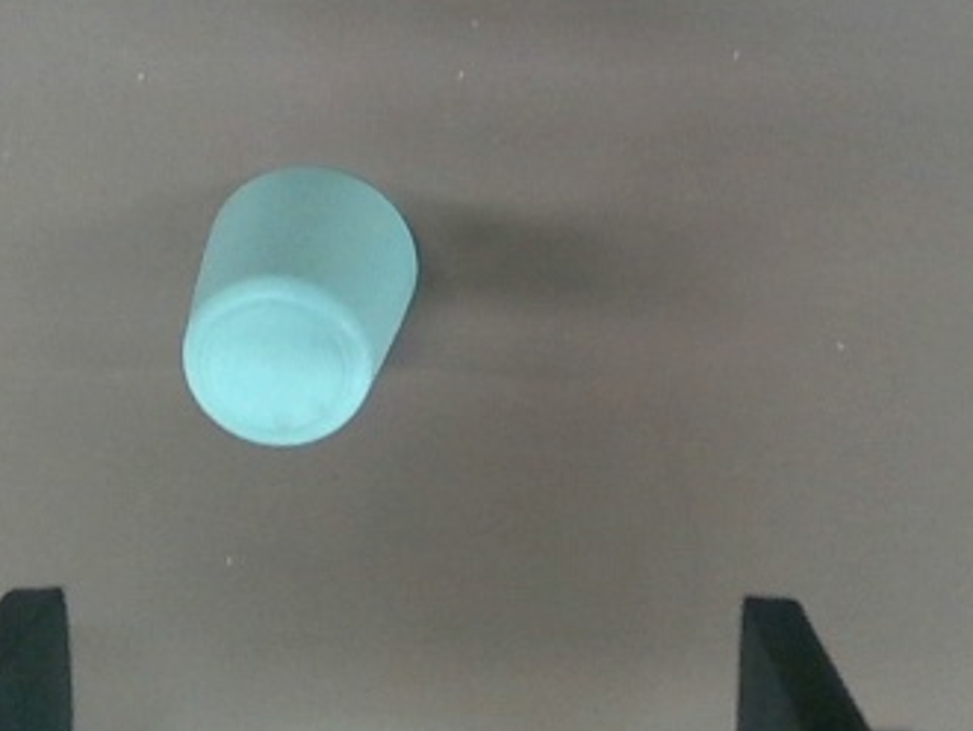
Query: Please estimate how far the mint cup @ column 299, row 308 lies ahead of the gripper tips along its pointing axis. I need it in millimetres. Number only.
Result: 172
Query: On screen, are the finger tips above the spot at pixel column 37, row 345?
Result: no
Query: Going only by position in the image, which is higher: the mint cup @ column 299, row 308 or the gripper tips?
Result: the mint cup @ column 299, row 308
